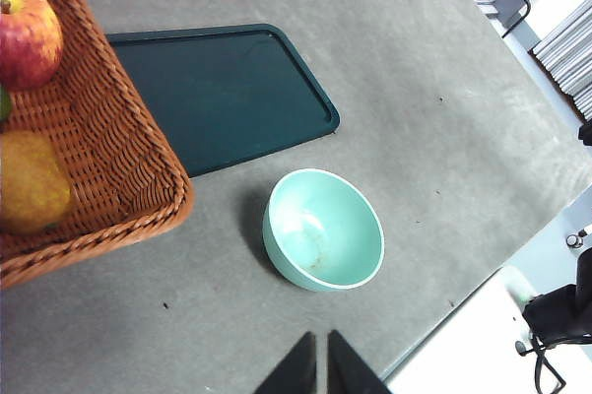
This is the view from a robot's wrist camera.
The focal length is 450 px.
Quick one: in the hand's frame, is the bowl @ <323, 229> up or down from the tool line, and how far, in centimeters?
The gripper's vertical error to the bowl @ <323, 229>, expressed in its own frame, is 8.7 cm down.
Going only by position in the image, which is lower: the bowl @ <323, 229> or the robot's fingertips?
In the image, the robot's fingertips appear lower than the bowl @ <323, 229>.
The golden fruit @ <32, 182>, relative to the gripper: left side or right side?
Left for the golden fruit @ <32, 182>.
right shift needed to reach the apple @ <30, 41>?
No.
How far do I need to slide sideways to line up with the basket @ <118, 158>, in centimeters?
16.3 cm left, more or less.
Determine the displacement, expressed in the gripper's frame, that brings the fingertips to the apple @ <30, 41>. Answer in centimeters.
It's 20.8 cm left, 9.0 cm up and 23.9 cm forward in the gripper's frame.
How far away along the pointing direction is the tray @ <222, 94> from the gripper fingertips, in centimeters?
Estimated 39.9 cm.
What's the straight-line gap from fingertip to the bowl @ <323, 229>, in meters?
I'd put it at 0.351 m.
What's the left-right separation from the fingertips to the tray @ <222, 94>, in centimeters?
Should be 10.9 cm left.
